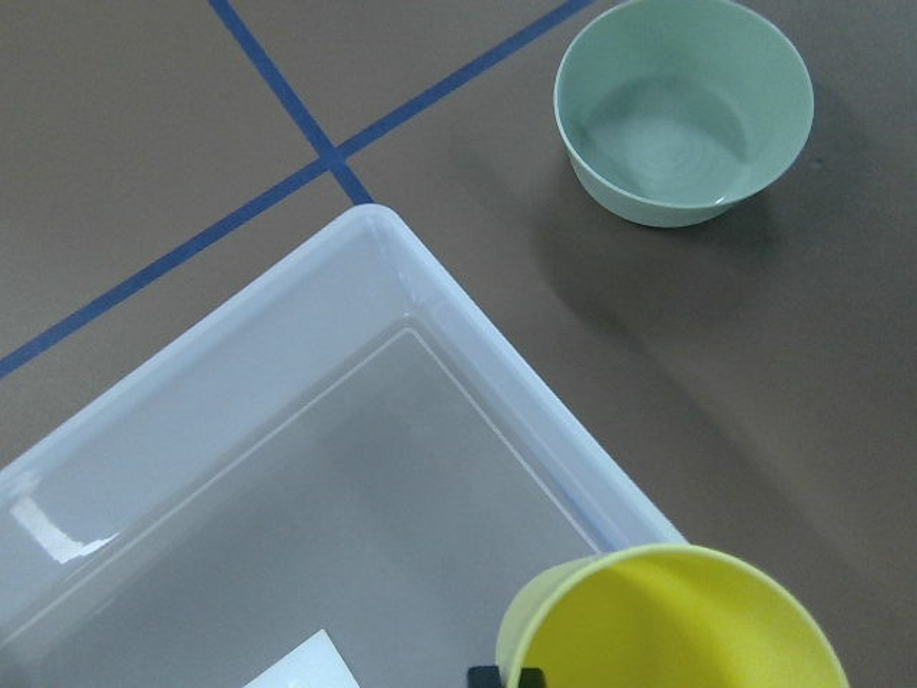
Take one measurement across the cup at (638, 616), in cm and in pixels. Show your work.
Actual span ≈ 8.3 cm
Edges: (505, 616), (811, 616)
Span in the image = 811 - 505 = 306 px
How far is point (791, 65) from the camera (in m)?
0.321
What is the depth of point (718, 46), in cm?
34.6
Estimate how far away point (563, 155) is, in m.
0.358
